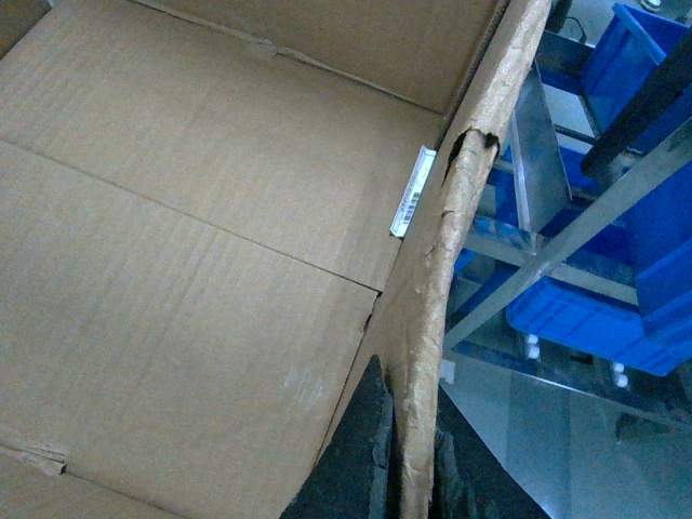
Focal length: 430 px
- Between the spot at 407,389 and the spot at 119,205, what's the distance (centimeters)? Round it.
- 25 centimeters
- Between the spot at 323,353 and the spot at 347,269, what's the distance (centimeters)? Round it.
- 5 centimeters
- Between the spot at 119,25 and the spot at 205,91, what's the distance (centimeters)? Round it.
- 9 centimeters
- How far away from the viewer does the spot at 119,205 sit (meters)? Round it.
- 0.26 meters
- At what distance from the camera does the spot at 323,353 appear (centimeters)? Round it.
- 25 centimeters
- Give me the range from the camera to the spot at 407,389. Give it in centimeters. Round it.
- 7 centimeters
